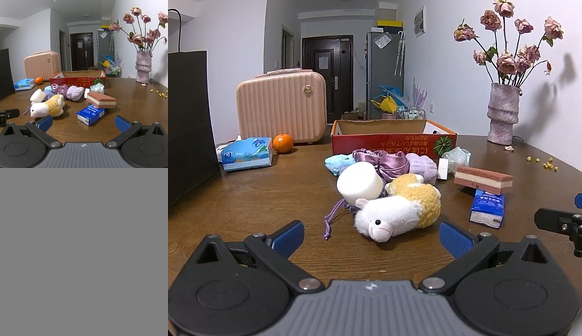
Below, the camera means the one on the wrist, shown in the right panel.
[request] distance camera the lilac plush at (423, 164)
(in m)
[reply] ~0.39 m
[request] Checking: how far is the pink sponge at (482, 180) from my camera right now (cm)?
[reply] ~33 cm
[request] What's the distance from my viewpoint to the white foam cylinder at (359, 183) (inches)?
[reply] ~11 in
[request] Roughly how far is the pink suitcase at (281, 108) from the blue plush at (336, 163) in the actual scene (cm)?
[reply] ~33 cm
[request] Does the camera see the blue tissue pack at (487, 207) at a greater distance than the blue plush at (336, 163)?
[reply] no
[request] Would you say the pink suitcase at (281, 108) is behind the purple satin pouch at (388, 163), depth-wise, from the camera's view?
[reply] yes
